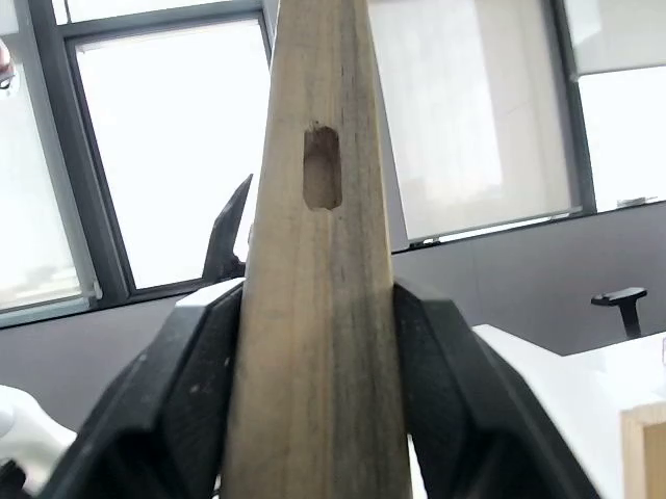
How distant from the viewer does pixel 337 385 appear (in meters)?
0.076

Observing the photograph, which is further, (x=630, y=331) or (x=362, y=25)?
(x=630, y=331)

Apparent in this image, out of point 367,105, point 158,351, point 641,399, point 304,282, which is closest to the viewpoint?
point 158,351

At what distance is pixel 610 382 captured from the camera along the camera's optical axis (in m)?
0.586

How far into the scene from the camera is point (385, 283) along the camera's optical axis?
0.087m

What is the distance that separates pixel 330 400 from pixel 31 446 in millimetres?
316

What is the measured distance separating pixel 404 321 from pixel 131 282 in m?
1.735

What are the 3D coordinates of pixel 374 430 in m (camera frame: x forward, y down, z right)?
(0.074, 0.038, 0.011)

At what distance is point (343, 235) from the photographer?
91 mm

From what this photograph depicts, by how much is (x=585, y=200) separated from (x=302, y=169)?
2.091 metres

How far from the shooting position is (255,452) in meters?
0.070

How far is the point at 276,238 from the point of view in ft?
0.295

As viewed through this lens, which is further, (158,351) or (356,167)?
(356,167)

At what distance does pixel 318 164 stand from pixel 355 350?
0.060m

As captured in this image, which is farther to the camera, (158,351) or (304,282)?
(304,282)

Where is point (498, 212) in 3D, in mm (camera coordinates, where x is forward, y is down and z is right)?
(1666, -290, 917)

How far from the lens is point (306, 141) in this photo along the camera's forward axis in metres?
0.104

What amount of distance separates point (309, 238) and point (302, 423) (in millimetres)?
48

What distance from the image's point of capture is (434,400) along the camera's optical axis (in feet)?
0.208

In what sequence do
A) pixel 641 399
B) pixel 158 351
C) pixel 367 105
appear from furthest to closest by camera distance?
pixel 641 399 > pixel 367 105 > pixel 158 351

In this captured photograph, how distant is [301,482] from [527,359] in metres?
0.819

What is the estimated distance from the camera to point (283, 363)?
0.077 meters

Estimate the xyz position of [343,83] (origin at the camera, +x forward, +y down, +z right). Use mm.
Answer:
(112, -65, 7)
